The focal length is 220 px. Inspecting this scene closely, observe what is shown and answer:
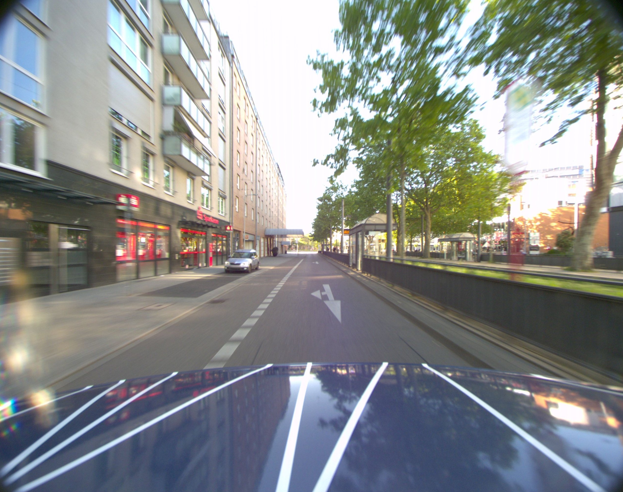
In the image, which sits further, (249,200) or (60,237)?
(249,200)

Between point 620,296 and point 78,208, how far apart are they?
18172 millimetres

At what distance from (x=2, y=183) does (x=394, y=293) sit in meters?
10.4

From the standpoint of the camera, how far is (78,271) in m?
8.87

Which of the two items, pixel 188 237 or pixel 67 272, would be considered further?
pixel 188 237

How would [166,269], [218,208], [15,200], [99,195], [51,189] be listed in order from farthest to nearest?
1. [218,208]
2. [166,269]
3. [99,195]
4. [51,189]
5. [15,200]

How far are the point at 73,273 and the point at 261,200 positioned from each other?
1259 inches

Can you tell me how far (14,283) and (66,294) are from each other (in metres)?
1.54

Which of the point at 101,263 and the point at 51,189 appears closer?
the point at 51,189

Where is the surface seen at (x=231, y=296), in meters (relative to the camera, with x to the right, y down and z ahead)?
(-3.03, 1.91, 8.39)

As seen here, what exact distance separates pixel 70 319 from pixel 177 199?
1022 cm

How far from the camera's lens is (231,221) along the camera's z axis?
943 inches

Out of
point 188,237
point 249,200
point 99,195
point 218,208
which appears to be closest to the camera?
point 99,195

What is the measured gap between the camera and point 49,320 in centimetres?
521

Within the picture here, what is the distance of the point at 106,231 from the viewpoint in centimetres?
910

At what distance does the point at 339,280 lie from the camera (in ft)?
36.5

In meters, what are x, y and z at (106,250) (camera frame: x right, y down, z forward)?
(-8.39, 0.20, 9.12)

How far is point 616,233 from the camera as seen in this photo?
2919 cm

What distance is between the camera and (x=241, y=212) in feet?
89.9

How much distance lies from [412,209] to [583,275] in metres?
35.3

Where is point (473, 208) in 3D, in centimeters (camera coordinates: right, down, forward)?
(1665, -383, 2323)

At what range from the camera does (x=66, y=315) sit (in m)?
5.58

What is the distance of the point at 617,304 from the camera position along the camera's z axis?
647 centimetres
